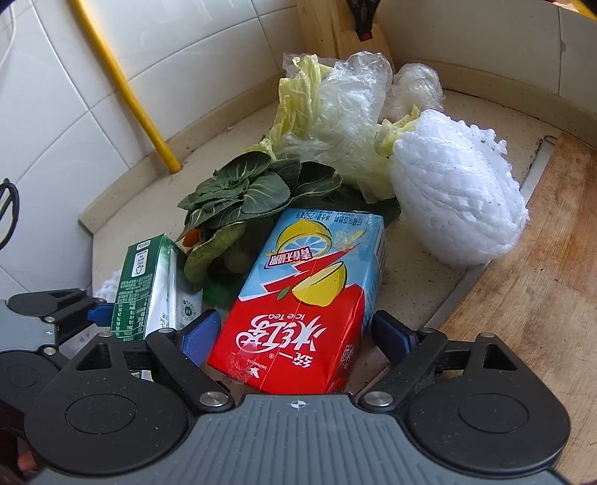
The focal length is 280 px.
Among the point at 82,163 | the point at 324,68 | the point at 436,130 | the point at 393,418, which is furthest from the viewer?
the point at 82,163

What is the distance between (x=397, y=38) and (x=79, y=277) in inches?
27.03

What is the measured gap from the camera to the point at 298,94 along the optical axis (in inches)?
7.44

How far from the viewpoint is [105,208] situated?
0.371 m

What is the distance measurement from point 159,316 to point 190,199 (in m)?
0.086

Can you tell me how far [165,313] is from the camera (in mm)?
146

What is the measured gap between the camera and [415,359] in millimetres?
73

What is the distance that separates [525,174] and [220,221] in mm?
255

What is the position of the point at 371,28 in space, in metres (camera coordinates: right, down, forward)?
(0.099, -0.314, 0.290)

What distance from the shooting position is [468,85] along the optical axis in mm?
284

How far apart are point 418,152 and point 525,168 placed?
7.13 inches

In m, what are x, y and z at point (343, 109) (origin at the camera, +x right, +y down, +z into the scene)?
(0.030, -0.100, 0.177)

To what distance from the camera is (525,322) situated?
0.103 m

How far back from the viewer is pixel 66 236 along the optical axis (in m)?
0.354

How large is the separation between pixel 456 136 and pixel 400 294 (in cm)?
9.9

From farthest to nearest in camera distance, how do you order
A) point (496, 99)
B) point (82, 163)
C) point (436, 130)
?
point (82, 163), point (496, 99), point (436, 130)

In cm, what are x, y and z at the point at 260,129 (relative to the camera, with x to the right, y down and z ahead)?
(-5.8, -18.0, 38.3)

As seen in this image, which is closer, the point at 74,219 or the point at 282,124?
the point at 282,124

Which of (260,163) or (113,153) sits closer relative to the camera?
(260,163)

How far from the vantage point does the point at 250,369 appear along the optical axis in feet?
0.381

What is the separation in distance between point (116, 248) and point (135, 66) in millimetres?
274

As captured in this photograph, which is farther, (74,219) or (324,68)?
(74,219)

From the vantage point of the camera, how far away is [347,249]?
5.03 inches
